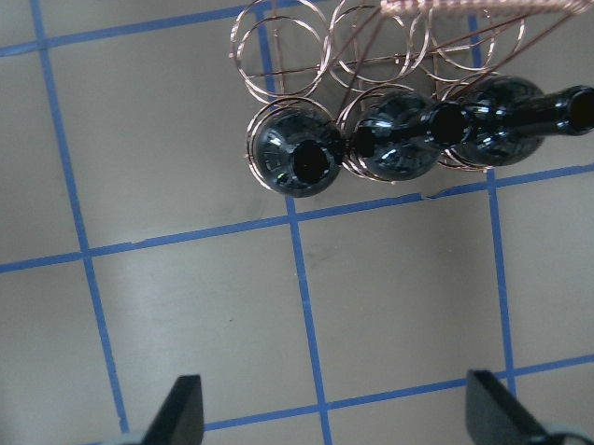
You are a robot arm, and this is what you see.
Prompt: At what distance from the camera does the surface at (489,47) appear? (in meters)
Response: 0.490 m.

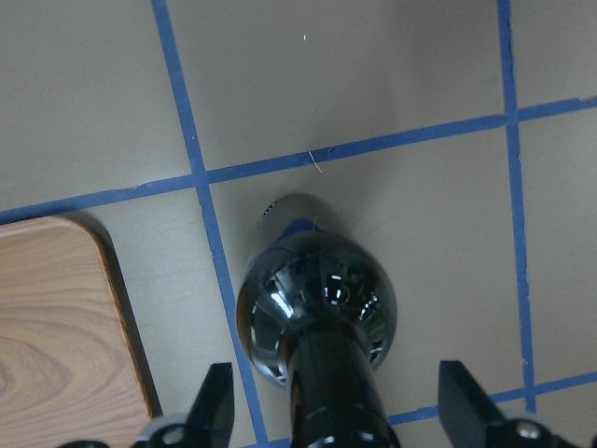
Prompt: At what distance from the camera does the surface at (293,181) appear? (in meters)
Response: 0.332 m.

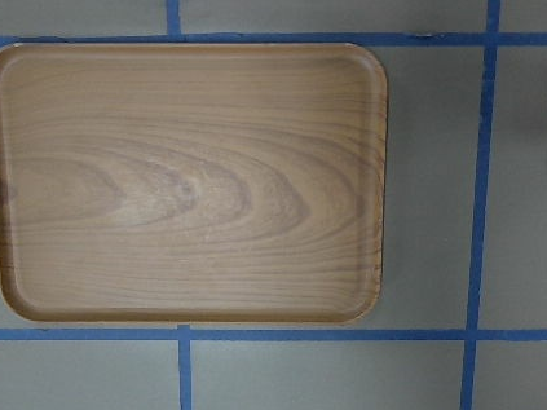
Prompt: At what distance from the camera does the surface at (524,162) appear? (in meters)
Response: 0.478 m.

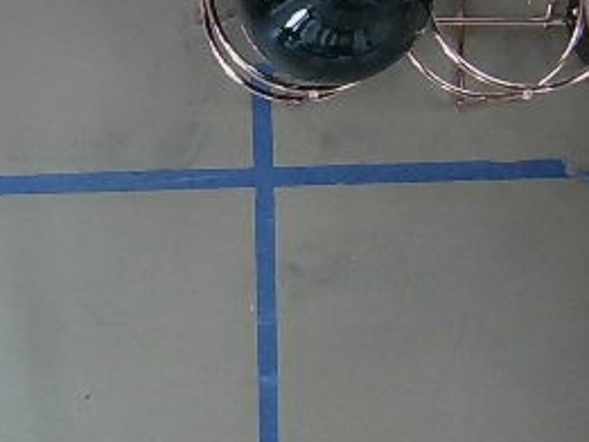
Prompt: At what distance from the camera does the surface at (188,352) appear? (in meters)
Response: 0.531 m.

